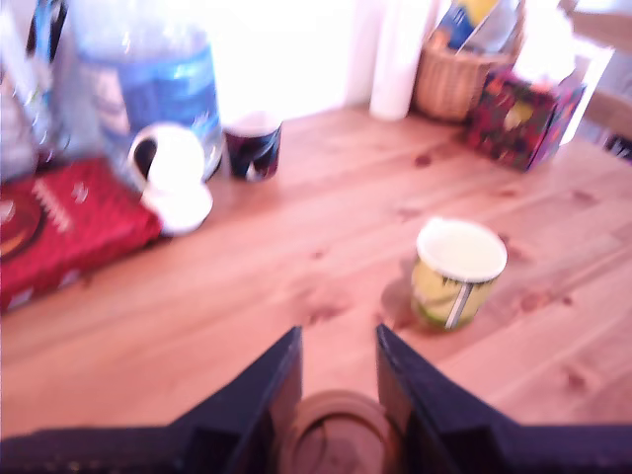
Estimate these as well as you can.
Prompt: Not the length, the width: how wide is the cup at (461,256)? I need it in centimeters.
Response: 7.7

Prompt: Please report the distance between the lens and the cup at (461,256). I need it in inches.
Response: 18.2

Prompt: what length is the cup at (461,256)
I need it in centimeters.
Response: 10.9

